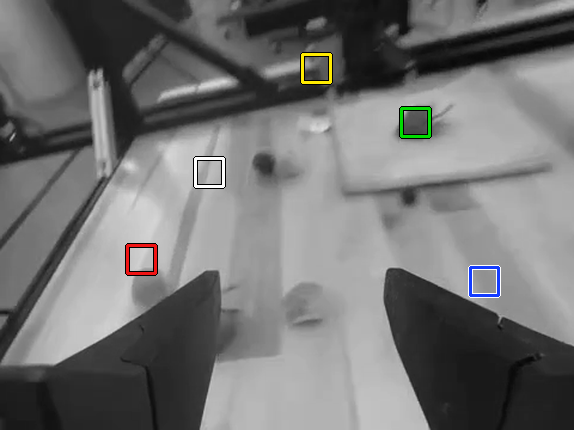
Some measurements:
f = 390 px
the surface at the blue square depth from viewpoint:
272 millimetres
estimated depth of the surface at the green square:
402 millimetres
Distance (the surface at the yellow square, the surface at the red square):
393 millimetres
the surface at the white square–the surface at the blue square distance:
311 millimetres
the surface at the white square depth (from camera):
461 millimetres
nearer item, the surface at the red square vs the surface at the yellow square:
the surface at the red square
